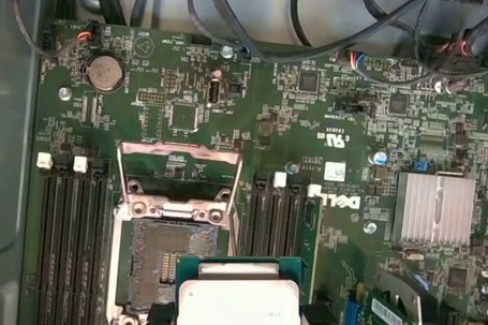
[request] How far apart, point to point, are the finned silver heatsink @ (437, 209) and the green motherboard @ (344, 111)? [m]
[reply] 0.084m
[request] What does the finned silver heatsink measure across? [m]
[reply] 0.047m
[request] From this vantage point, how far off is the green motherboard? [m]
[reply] 0.262m
